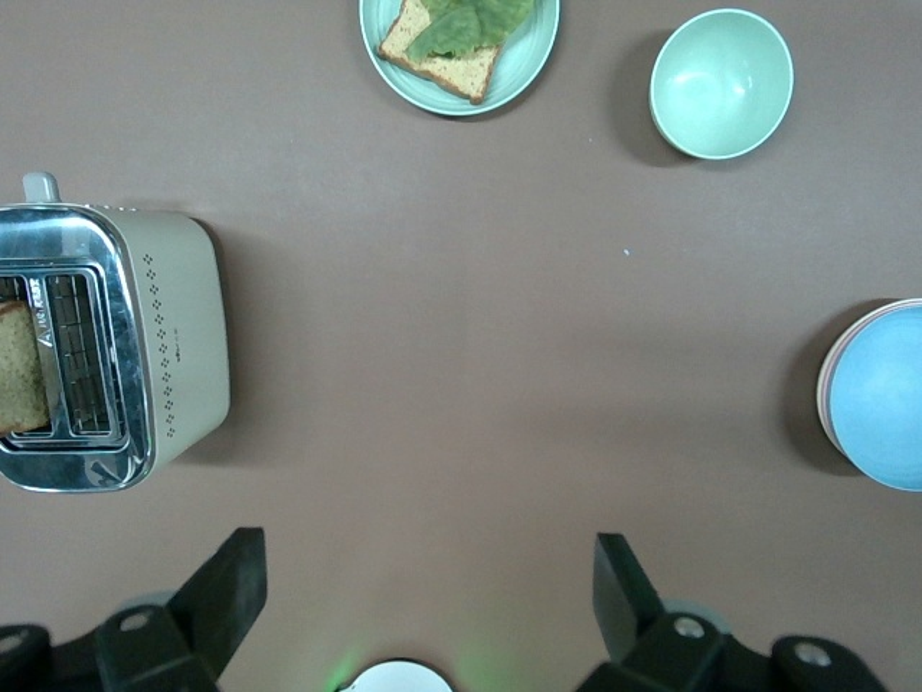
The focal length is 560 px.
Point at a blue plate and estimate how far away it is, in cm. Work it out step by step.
Position in the image: (888, 397)
Edge pixels: (868, 313), (868, 476)
Size in the image = 476 − 313 = 163 px
Actual size ≈ 17.8 cm
Depth = focal length × actual size / size in the image = 560 × 17.8 / 163 = 61.2 cm
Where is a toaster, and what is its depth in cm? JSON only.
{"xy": [176, 332], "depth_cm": 51.9}
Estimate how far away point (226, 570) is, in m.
0.129
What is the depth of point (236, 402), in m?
0.654
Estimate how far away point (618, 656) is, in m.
0.124
